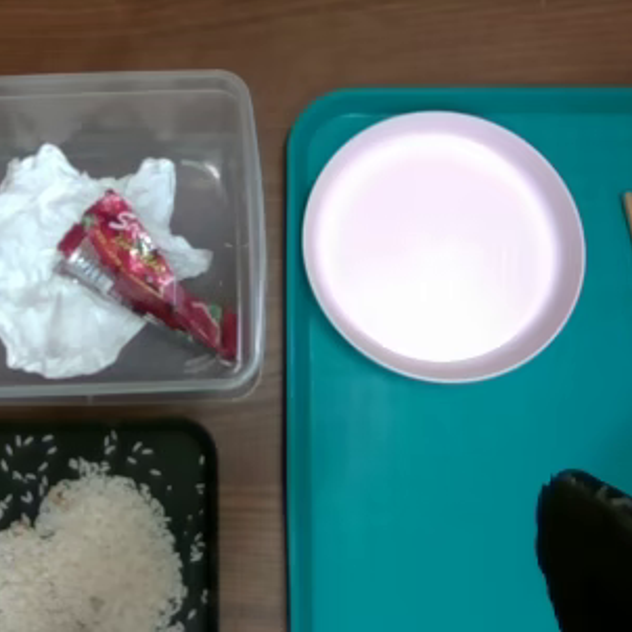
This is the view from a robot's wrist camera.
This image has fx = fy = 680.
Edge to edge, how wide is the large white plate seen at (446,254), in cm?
18.8 cm
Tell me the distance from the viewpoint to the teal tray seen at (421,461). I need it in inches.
17.5 in
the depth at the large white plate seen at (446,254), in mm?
472 mm
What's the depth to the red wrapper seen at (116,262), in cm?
42.7 cm
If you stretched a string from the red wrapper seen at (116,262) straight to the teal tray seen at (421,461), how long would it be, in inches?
9.3 in
